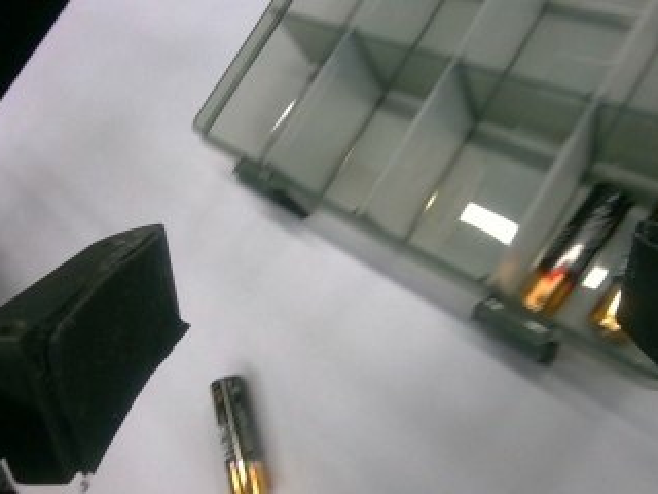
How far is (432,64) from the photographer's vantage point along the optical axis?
0.522 feet

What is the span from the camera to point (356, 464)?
16.6 cm

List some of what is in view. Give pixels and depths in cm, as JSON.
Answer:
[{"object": "loose battery", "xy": [239, 441], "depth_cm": 18.0}]

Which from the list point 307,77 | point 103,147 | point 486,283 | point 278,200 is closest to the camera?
point 486,283

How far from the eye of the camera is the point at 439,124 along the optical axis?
0.524 ft

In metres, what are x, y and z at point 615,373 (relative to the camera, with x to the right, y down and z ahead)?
(0.092, 0.041, 0.136)

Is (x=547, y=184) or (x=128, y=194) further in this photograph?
(x=128, y=194)

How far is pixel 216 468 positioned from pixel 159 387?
5.1cm

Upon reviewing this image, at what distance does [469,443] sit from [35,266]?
284mm

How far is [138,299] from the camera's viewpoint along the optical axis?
7.6cm

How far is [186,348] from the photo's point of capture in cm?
22.1

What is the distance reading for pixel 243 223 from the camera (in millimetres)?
228

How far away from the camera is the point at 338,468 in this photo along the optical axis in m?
0.169

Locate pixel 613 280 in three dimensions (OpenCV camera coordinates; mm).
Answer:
(96, 11, 143)

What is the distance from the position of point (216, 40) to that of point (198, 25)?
25 millimetres

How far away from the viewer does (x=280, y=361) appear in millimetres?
194

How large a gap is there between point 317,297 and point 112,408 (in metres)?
0.130

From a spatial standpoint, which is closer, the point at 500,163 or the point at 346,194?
the point at 500,163
